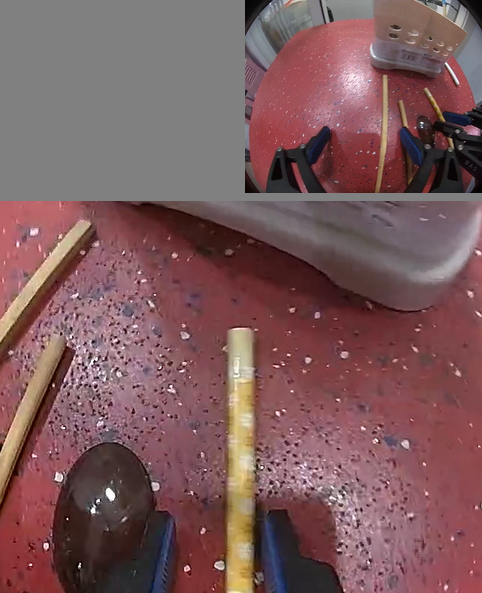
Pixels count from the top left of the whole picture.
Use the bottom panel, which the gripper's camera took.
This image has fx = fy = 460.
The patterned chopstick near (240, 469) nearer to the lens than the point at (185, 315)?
yes

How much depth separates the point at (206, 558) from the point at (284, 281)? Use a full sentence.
Relative to the camera, the point at (284, 281) is deeper than the point at (206, 558) by 0.029m.

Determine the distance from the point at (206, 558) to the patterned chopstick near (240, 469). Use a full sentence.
Taking depth into account, the point at (206, 558) and the patterned chopstick near (240, 469) are 0.027m apart.

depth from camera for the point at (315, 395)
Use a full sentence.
The photo places the point at (315, 395) at a depth of 0.141m.

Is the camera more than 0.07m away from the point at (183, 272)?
yes

